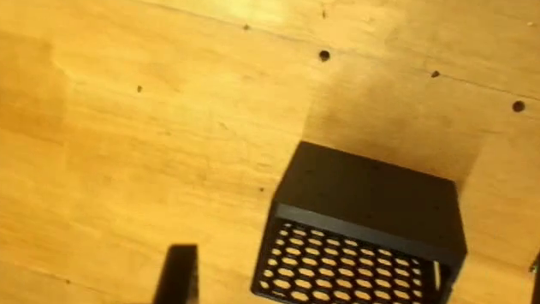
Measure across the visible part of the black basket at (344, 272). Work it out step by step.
Real size ≈ 13.1 cm
Opposite edges: (269, 215), (458, 269)
Apparent size = sqrt((458 - 269)^2 + (269 - 215)^2) = 197 px
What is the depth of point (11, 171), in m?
0.63
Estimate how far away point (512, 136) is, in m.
0.51
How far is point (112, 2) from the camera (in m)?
0.54
